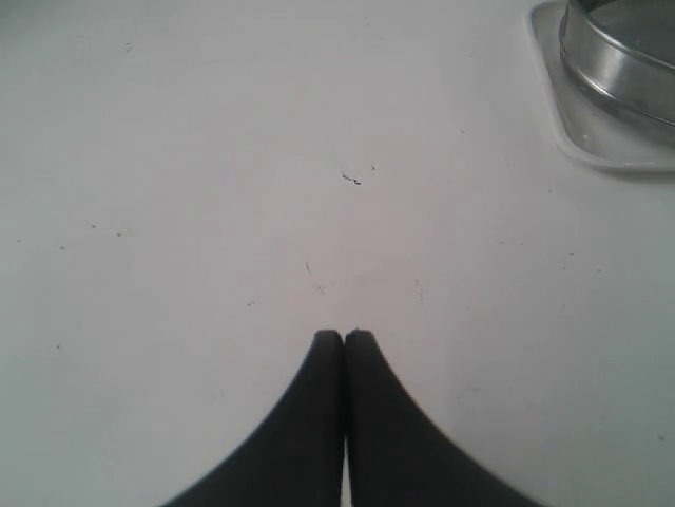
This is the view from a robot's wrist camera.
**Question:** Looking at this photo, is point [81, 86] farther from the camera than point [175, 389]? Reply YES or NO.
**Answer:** YES

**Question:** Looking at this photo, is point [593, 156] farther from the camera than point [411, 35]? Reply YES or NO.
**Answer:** NO

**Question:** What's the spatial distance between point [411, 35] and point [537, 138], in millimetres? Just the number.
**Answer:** 149

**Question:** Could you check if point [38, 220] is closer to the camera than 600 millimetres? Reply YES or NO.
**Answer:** YES

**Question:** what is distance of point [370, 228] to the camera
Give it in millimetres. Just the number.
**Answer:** 284

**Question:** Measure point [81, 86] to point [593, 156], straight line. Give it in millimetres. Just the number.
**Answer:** 365

